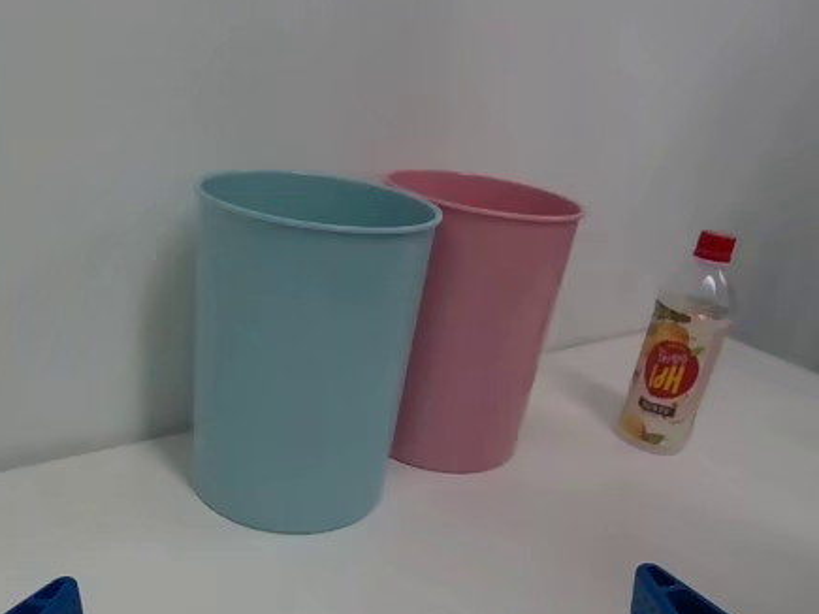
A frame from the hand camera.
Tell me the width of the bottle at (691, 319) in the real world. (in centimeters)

6.2

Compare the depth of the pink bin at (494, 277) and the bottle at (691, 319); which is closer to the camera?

pink bin

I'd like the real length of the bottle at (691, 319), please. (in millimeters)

203

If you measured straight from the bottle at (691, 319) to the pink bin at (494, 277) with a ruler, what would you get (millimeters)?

229

